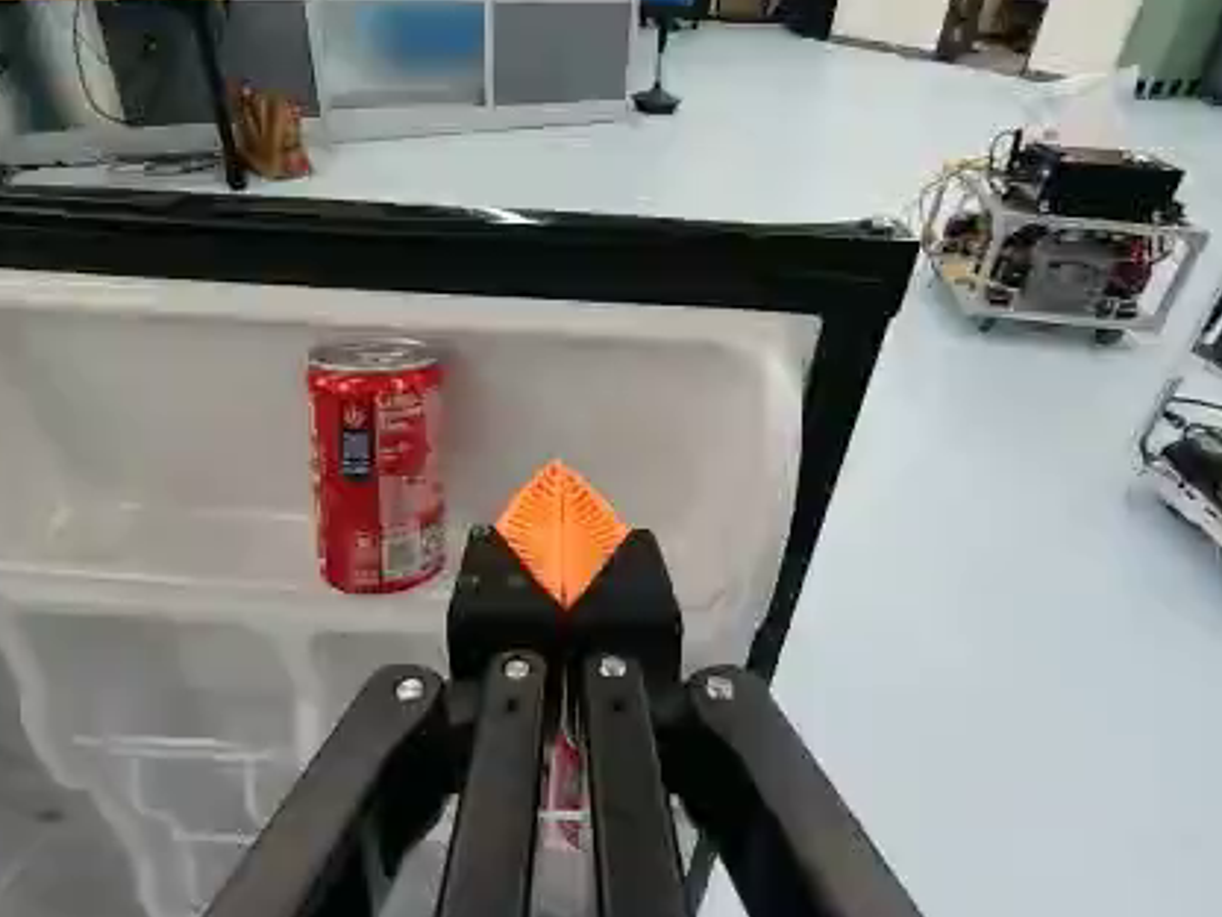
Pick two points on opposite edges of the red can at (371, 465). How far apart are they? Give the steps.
Real span ≈ 5.0 cm
Edge pixels: (312, 465), (436, 465)
Span in the image = 436 − 312 = 124 px
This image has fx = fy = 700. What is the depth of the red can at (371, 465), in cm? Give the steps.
Distance = focal length × real span / span in the image = 700 × 5.0 / 124 = 28.2 cm
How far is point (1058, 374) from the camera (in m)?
1.839
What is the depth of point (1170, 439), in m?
1.533
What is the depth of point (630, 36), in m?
3.936
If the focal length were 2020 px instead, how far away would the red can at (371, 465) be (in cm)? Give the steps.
Distance = focal length × real span / span in the image = 2020 × 5.0 / 124 = 81.5 cm
